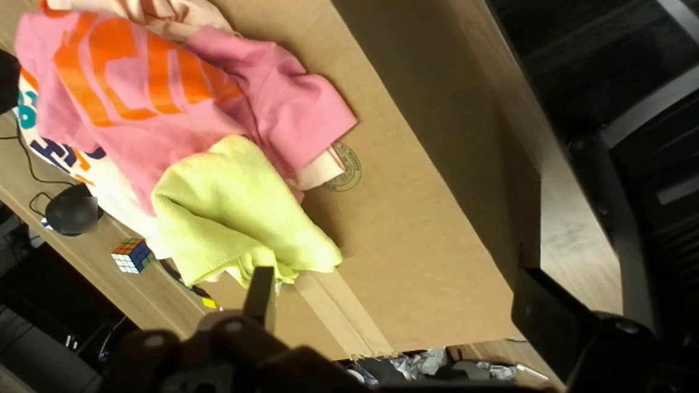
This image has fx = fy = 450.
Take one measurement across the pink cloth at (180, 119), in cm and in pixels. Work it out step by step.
Real size ≈ 22.8 cm
Edge pixels: (37, 102), (335, 139)
Size in pixels = √((335 − 37)² + (139 − 102)²) = 300 px
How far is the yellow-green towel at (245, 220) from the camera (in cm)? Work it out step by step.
Real size ≈ 10.5 cm
Edge pixels: (172, 259), (293, 196)
Size in pixels = √((293 − 172)² + (259 − 196)²) = 136 px
Distance = focal length × real size / size in pixels = 450 × 10.5 / 136 = 34.7 cm
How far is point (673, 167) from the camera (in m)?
0.625
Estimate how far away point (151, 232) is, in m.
0.468
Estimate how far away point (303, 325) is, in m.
0.540
